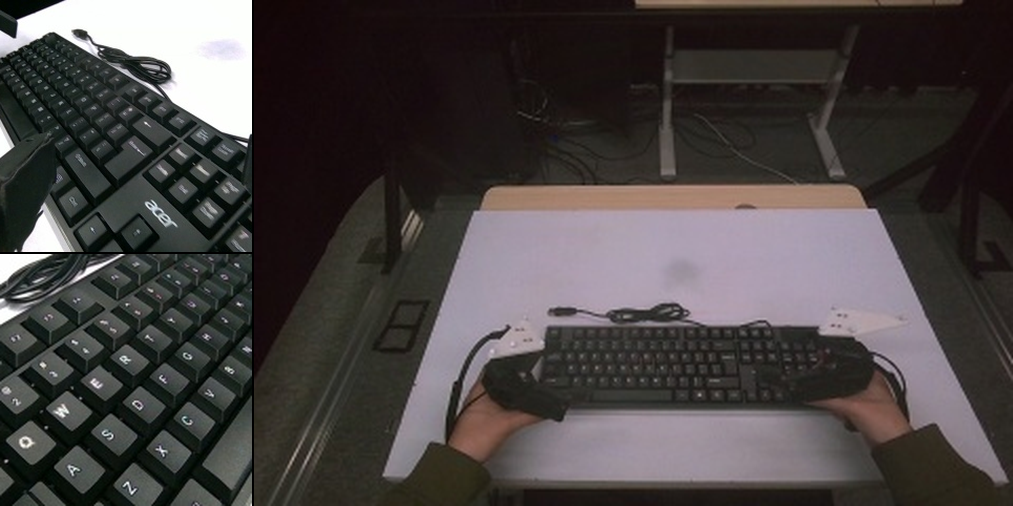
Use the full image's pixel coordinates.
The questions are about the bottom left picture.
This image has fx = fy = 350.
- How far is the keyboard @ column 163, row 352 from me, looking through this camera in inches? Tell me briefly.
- I'd say 6.4 inches.
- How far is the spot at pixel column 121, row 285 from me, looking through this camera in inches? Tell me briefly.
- I'd say 7.2 inches.
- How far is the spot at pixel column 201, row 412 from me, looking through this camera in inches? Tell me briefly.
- I'd say 5.7 inches.
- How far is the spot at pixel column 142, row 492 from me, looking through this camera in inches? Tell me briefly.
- I'd say 4.7 inches.
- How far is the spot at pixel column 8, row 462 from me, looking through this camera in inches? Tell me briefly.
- I'd say 4.8 inches.
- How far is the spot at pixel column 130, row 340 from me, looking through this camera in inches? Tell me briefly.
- I'd say 6.6 inches.
